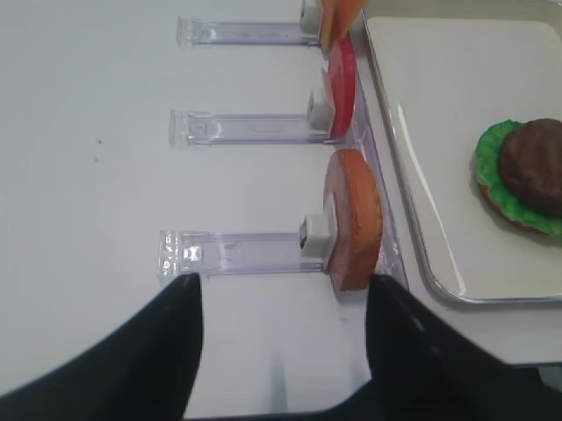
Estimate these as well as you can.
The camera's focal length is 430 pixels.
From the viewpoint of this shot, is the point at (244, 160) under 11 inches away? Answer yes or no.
no

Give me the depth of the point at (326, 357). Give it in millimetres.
Close to 297 millimetres.

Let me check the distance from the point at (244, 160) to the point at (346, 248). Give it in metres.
Close to 0.151 metres.

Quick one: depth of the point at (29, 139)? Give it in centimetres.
About 37.9 centimetres.

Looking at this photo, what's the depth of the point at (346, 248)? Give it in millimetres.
It's about 266 millimetres away.

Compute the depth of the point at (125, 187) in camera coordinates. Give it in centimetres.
That's 35.9 centimetres.

